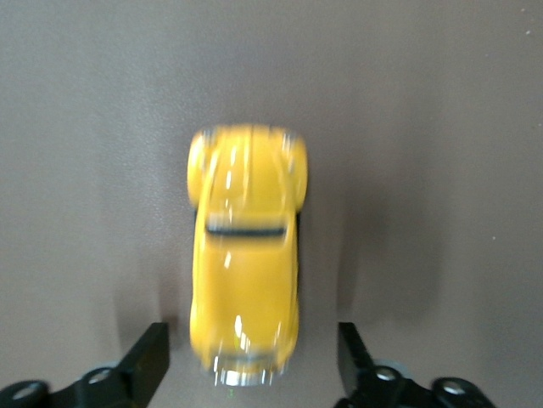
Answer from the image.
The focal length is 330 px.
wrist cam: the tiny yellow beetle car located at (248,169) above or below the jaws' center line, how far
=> Up by 0.080 m.
